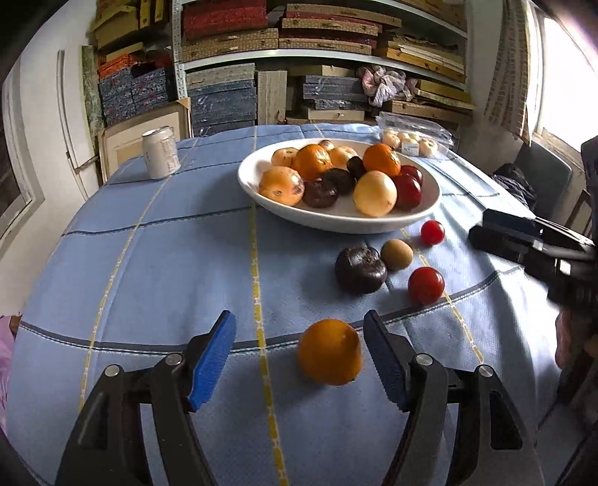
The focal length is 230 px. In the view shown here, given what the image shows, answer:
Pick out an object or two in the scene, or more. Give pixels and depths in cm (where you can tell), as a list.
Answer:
- blue-clothed counter [150, 262]: 19.7 cm
- white bowl [430, 187]: 24.9 cm
- can [161, 152]: 31.1 cm
- clear fruit pack [415, 140]
- orange [330, 351]: 10.8 cm

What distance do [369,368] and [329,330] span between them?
48 mm

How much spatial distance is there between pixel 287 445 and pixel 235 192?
281 millimetres

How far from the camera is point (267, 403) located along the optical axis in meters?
0.116

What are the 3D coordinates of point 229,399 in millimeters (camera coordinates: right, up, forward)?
(-43, -88, 116)

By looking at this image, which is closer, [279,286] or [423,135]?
[279,286]

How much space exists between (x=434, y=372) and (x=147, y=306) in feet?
0.661

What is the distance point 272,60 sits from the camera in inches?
38.69

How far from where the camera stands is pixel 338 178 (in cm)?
25.8

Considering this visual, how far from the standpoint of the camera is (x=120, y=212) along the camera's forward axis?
0.864ft

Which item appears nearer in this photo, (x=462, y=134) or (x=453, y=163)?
(x=453, y=163)

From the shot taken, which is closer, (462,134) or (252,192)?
(252,192)

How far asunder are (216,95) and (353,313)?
135.8 cm

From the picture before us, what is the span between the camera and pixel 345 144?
14.09 inches

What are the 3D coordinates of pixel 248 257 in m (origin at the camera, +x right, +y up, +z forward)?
(-0.046, -0.003, 0.203)

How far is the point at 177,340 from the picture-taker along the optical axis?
0.141 metres

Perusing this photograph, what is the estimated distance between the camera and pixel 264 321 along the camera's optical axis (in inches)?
6.20

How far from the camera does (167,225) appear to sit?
0.241 m
